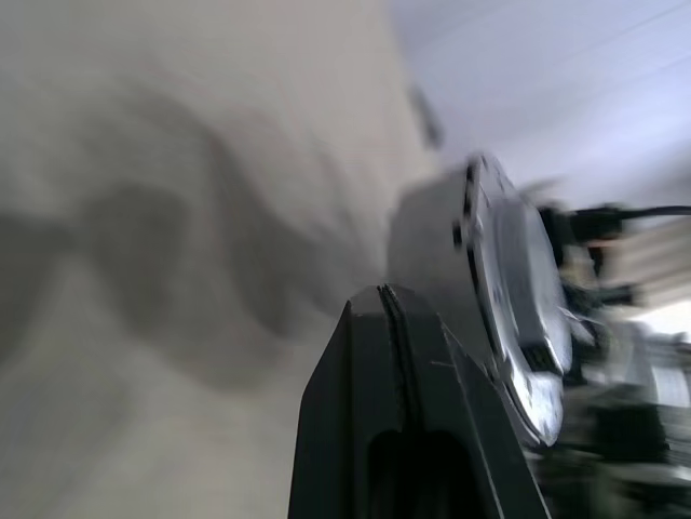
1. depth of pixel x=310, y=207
around 21.2 cm
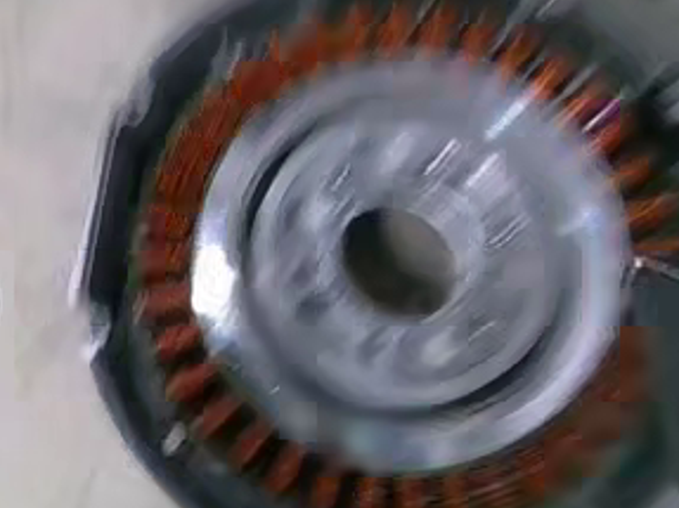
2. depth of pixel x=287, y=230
around 13.6 cm
